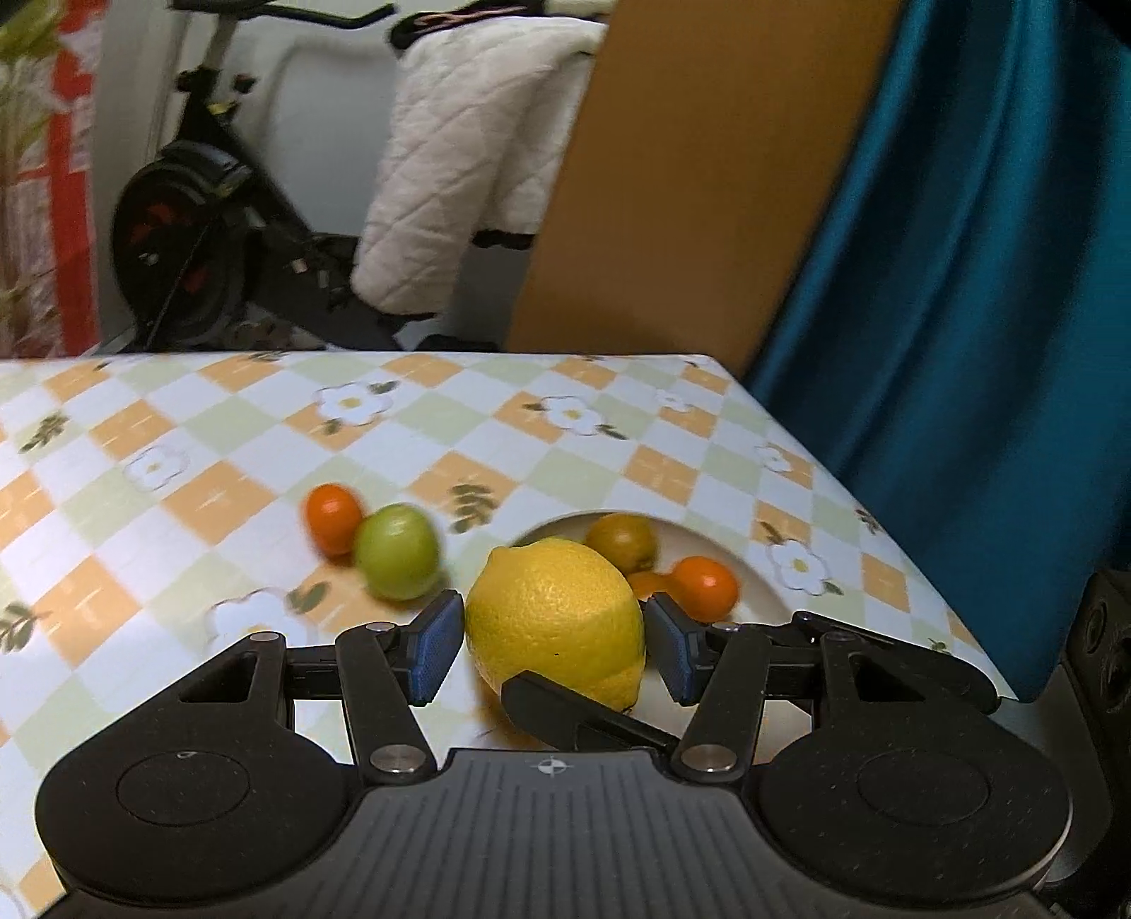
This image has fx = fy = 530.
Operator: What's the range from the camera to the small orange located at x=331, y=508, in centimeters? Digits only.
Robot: 25.5
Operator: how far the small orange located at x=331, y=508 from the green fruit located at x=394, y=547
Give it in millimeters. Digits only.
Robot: 47
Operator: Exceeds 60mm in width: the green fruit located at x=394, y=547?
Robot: No
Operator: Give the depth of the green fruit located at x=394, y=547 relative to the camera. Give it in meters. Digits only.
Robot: 0.237
